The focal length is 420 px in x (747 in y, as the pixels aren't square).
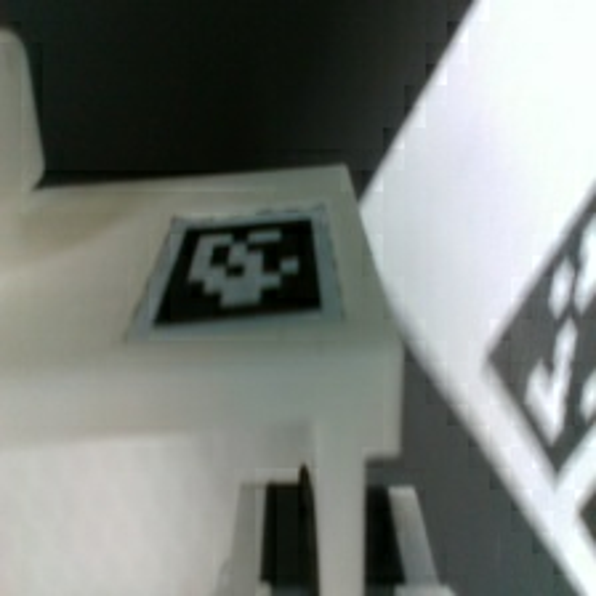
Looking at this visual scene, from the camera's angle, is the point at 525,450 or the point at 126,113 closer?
the point at 126,113

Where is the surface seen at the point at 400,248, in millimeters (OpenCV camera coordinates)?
(30, -8, 128)

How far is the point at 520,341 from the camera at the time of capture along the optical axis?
14.0 cm

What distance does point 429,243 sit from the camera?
129mm

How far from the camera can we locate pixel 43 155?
11.2 cm

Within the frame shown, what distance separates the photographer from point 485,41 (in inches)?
4.64

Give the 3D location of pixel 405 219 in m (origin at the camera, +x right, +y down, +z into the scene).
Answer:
(0.031, -0.012, 0.126)

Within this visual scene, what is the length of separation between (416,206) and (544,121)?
0.04 meters

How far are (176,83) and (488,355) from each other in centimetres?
10.8

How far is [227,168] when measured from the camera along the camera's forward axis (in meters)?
0.12

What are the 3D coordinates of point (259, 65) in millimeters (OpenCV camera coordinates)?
(-11, -34, 113)

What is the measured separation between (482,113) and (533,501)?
0.09 m

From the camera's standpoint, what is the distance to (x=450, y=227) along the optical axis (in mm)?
128

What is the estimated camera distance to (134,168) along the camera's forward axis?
0.378 feet

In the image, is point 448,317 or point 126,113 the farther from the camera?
point 448,317

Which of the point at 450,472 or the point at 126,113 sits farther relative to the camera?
the point at 450,472

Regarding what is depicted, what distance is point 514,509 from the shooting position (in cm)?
15.6

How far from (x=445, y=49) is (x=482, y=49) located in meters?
0.01

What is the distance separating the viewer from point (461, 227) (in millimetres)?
129
